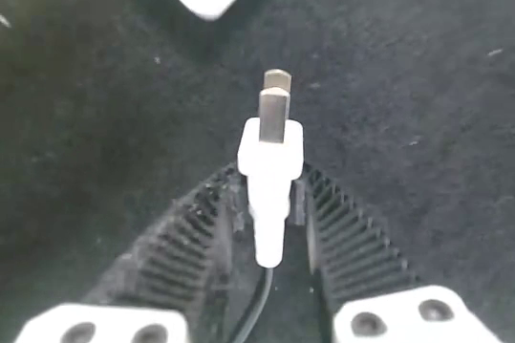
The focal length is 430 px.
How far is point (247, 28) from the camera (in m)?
0.126
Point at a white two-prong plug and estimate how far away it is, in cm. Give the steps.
Pixel: (270, 151)
Edge pixels: (239, 168), (302, 168)
Apparent size = 302 − 239 = 63 px
Physical size ≈ 1.7 cm
Distance from the camera = focal length × physical size / apparent size = 430 × 1.7 / 63 = 11.6 cm
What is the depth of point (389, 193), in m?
0.138
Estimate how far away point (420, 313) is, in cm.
7.3
